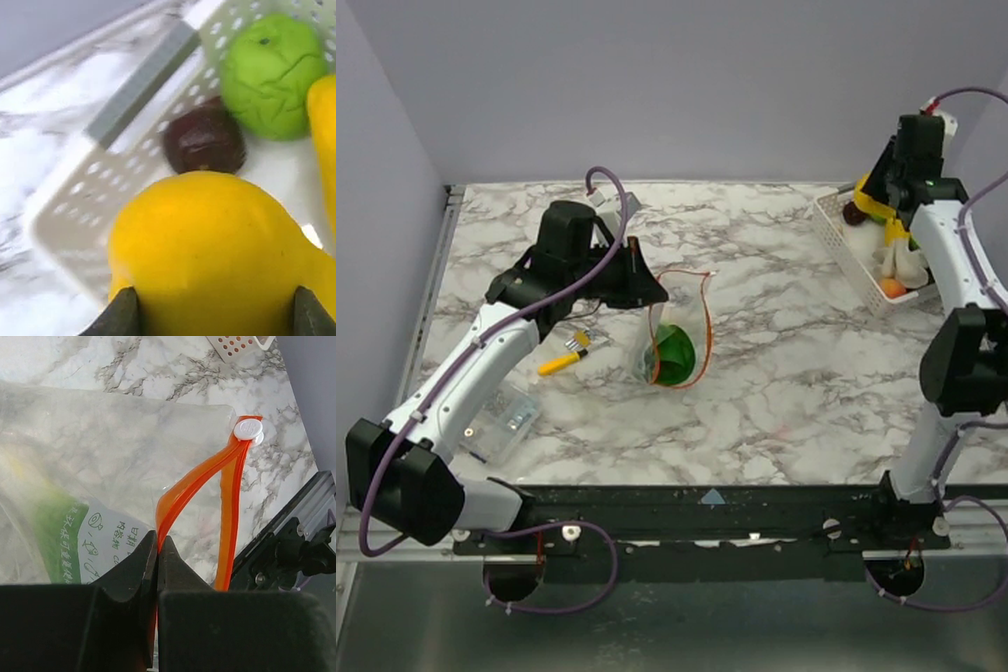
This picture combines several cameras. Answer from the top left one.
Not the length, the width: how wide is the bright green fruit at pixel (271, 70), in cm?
It's about 5.5 cm across.

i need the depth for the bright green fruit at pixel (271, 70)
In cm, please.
I'd estimate 27.6 cm.

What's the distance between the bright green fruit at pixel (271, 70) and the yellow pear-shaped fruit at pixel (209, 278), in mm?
About 180 mm apart.

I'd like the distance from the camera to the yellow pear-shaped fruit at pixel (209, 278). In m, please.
About 0.129 m from the camera.

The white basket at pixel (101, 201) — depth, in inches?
Close to 12.1 in.

